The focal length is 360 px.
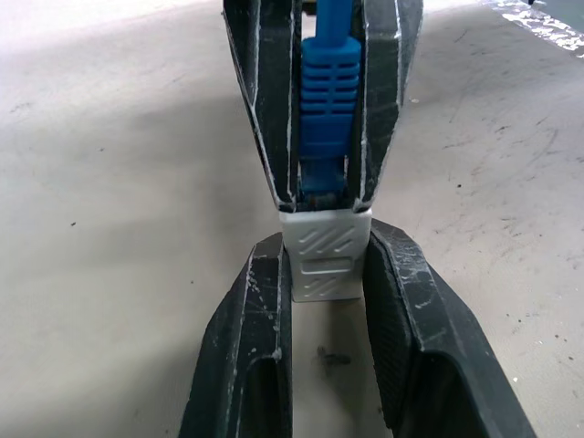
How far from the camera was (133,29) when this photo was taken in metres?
0.227

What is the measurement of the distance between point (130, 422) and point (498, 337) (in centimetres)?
8.8

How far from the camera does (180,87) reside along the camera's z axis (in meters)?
0.175

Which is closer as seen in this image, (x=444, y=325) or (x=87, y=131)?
(x=444, y=325)

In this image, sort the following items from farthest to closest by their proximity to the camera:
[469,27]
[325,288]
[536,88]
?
[469,27] > [536,88] > [325,288]

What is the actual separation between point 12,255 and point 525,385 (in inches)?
5.75

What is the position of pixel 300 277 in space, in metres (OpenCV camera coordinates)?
(0.002, 0.014, 0.086)

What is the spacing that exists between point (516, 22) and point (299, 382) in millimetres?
224

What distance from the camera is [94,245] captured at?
0.370 ft

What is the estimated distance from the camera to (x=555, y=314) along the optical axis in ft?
0.292

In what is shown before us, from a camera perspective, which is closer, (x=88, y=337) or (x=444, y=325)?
(x=444, y=325)

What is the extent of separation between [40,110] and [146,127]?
0.208 ft

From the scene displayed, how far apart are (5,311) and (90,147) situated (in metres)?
0.075

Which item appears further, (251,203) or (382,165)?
(251,203)

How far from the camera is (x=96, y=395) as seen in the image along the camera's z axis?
0.084 m

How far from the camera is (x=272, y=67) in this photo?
6.6 centimetres

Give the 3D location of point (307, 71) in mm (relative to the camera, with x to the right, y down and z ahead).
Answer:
(3, -27, 64)

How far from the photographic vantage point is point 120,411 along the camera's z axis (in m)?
0.081

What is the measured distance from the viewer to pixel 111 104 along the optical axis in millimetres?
171

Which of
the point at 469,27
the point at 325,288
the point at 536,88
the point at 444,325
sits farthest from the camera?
the point at 469,27

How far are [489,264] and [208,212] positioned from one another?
0.085 metres

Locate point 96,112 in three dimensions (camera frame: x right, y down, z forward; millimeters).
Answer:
(-92, -51, 167)

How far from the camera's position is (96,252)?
0.111 meters
